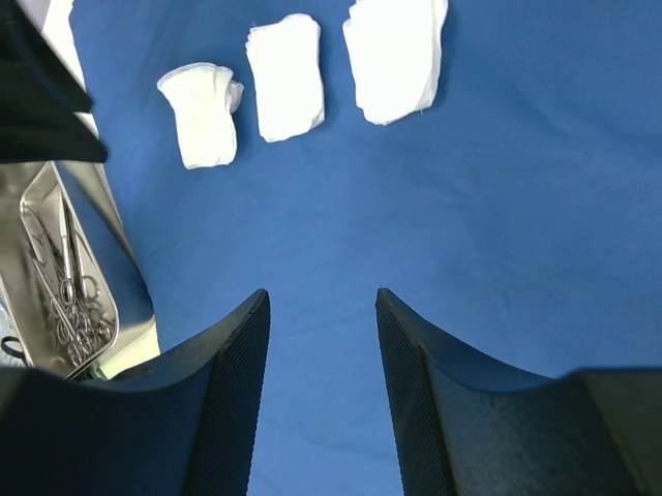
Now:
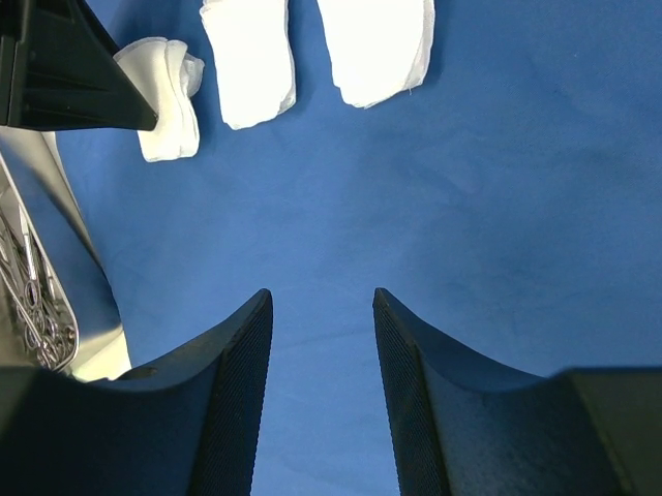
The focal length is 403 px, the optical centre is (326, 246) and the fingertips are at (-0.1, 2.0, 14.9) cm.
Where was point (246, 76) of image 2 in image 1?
[283, 98]
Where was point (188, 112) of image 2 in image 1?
[229, 126]
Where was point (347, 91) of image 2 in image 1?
[367, 110]
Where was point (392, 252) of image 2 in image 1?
[402, 244]
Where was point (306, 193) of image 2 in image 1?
[330, 196]
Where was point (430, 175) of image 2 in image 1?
[437, 179]
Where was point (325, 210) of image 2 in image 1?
[345, 210]
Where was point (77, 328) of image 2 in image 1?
[116, 319]
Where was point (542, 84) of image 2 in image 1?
[526, 106]
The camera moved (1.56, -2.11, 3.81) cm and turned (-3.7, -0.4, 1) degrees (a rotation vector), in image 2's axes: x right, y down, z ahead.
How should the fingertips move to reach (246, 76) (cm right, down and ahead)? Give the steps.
Same point in image 1: (283, 98)
Lens distortion: small
Without the rotation = (283, 98) rotated by (3.7, 0.4, -1) degrees = (282, 69)
Parallax in x = 282 - 246 = 36 px
Pixels from centre = 282 - 326 = -44 px
Depth = (focal length * move right - pixels from centre * move ahead) / parallax = (403 * 1.56 - (-44) * 3.81) / 36 = (628.68 - (-167.64)) / 36 = 796.32 / 36 = 22.1 cm
Right of the camera = (x - centre x) * depth / focal length = (246 - 326) * 22.1 / 403 = -4.4 cm
Down from the camera = (y - centre y) * depth / focal length = (76 - 246) * 22.1 / 403 = -9.3 cm
From the fingertips = (right, down, depth) - fingertips = (-4.4, -9.3, 22.1) - (-0.1, 2.0, 14.9) = (-4.3, -11.3, 7.2) cm
Would the fingertips close on that exact spot? no
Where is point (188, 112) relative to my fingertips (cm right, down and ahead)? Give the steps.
Same point in image 1: (229, 126)
Lens distortion: small
Without the rotation = (229, 126) rotated by (3.7, 0.4, -1) degrees = (228, 99)
Parallax in x = 228 - 188 = 40 px
Pixels from centre = 228 - 326 = -98 px
Depth = (focal length * move right - pixels from centre * move ahead) / parallax = (403 * 1.56 - (-98) * 3.81) / 40 = (628.68 - (-373.38)) / 40 = 1002.06 / 40 = 25.1 cm
Right of the camera = (x - centre x) * depth / focal length = (188 - 326) * 25.1 / 403 = -8.6 cm
Down from the camera = (y - centre y) * depth / focal length = (112 - 246) * 25.1 / 403 = -8.3 cm
From the fingertips = (right, down, depth) - fingertips = (-8.6, -8.3, 25.1) - (-0.1, 2.0, 14.9) = (-8.5, -10.3, 10.2) cm
Would the fingertips close on that exact spot? no
